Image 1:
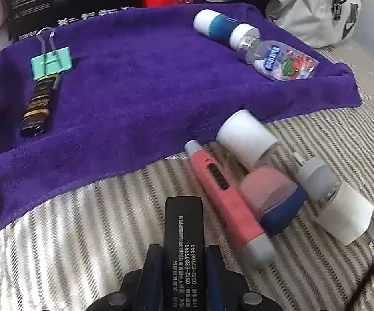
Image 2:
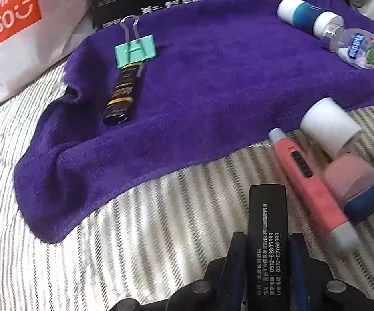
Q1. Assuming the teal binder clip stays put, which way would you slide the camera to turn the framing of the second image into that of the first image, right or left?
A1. Right

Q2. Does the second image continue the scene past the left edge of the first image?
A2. Yes

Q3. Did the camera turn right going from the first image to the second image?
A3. No

